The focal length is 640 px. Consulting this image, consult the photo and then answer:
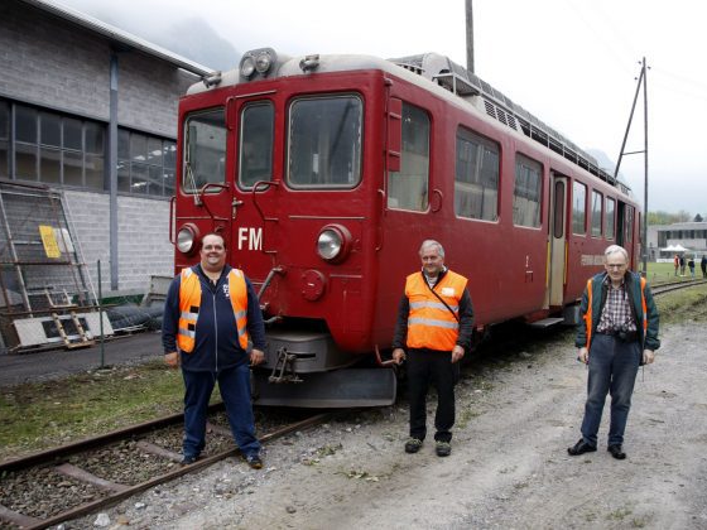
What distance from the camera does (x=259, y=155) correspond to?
586 cm

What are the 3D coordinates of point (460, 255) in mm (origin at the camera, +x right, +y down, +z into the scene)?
(1097, -98, 6544)

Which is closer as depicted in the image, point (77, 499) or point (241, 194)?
point (77, 499)

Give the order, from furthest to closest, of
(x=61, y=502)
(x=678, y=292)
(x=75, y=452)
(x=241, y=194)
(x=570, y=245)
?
1. (x=678, y=292)
2. (x=570, y=245)
3. (x=241, y=194)
4. (x=75, y=452)
5. (x=61, y=502)

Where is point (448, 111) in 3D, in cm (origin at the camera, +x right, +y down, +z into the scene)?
(93, -150, 621)

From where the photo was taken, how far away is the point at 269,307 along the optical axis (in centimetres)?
562

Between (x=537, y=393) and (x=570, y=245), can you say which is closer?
(x=537, y=393)

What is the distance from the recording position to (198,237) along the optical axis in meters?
6.12

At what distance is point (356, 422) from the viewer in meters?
5.92

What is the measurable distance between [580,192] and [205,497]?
8.45 metres

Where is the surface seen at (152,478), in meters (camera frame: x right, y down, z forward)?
(-1.37, 1.46, 4.38)

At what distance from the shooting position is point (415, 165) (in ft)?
19.2

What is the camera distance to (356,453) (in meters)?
5.12

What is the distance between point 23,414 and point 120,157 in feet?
25.1

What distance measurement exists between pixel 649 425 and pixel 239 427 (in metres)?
3.77

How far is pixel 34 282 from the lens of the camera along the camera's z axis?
35.6ft

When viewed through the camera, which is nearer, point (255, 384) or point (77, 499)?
point (77, 499)

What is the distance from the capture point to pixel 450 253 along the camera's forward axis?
6335 millimetres

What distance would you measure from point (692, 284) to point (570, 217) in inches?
781

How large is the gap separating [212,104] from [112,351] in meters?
5.14

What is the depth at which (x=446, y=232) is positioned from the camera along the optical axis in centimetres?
625

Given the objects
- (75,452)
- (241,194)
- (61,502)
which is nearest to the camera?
(61,502)

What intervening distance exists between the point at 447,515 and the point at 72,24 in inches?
434
